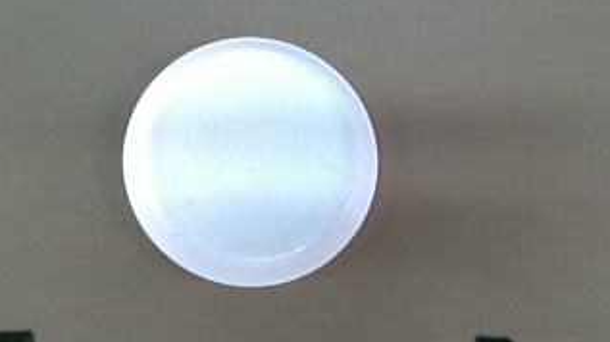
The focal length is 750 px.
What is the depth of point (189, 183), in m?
0.558
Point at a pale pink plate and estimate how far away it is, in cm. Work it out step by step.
Location: (249, 160)
Endpoints: (161, 73), (339, 251)
Apparent span = √((339 - 161)² + (251 - 73)²) = 252 px
Physical span ≈ 18.5 cm
Distance from the camera = focal length · physical span / apparent span = 750 · 18.5 / 252 = 55.1 cm
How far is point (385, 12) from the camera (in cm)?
54.7
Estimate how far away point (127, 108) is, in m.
0.556
